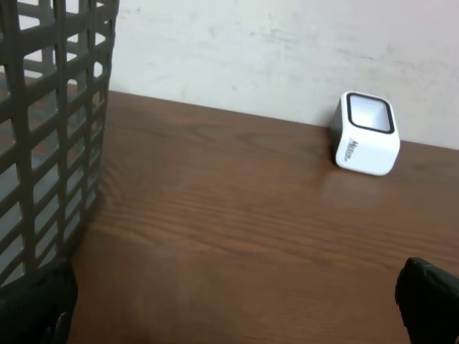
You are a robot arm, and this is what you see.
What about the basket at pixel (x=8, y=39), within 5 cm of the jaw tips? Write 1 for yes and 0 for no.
0
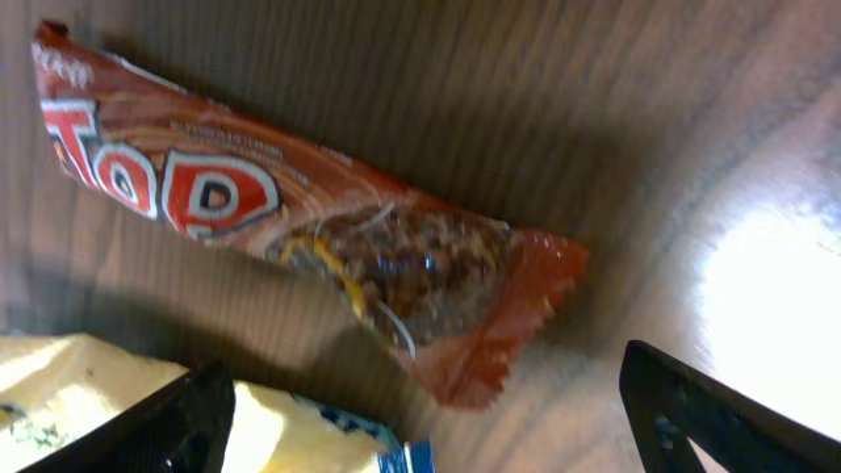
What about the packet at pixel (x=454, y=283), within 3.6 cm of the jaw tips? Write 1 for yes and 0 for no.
1
